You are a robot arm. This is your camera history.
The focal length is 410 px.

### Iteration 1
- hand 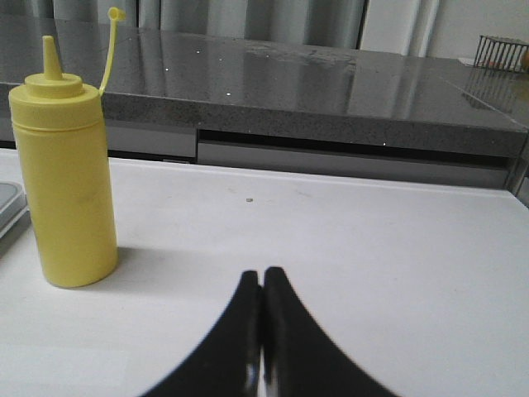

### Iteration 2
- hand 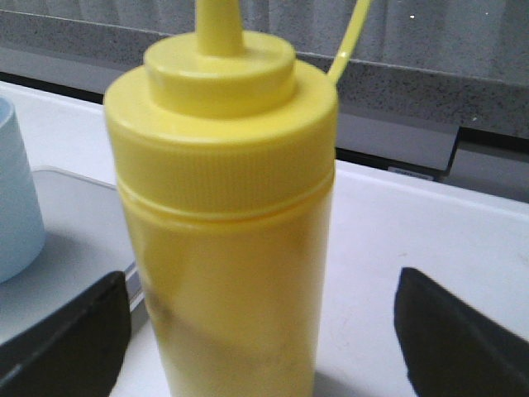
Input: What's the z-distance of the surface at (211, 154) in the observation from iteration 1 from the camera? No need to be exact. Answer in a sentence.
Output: Its depth is about 59 cm.
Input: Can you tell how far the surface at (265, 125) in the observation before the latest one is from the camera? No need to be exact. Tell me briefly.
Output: Roughly 55 cm.
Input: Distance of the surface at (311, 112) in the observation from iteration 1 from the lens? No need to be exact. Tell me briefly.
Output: 55 cm.
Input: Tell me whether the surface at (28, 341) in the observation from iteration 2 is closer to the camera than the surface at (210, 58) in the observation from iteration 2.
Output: Yes.
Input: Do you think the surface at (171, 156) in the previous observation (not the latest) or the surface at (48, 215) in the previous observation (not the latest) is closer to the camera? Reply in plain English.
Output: Closer: the surface at (48, 215) in the previous observation (not the latest)
